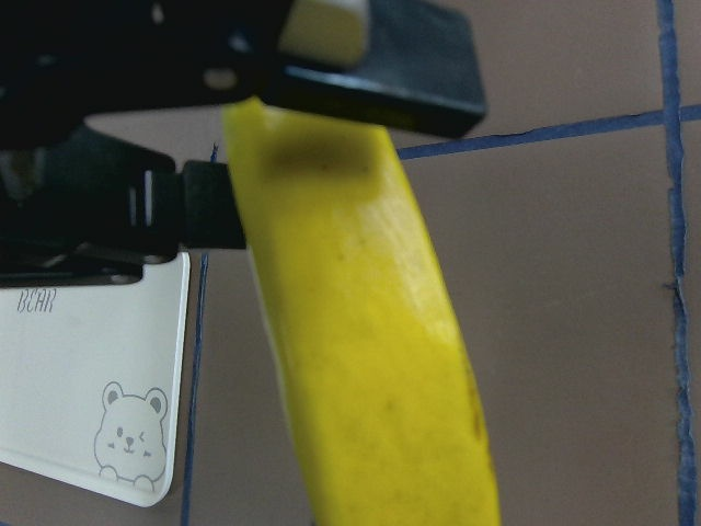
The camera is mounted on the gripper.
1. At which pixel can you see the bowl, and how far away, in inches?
no bowl in view
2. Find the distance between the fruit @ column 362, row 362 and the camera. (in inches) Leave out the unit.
4.5
